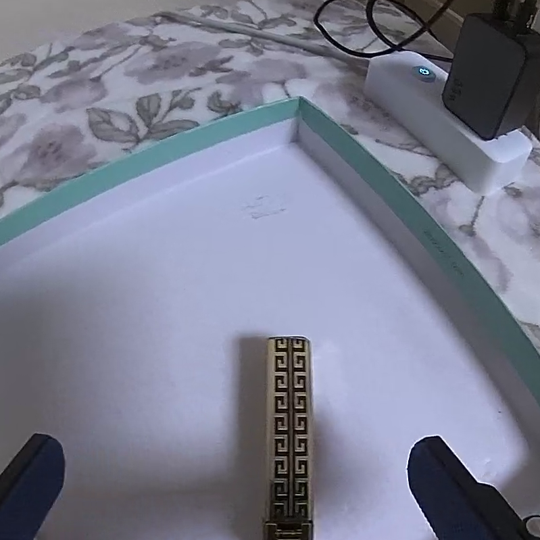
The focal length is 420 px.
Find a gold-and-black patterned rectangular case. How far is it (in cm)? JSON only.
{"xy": [288, 452], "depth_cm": 12.7}
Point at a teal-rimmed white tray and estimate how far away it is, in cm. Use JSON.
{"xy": [367, 161], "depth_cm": 17.8}
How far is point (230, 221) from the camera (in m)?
0.197
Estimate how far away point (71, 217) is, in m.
0.193
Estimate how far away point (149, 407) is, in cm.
15.8
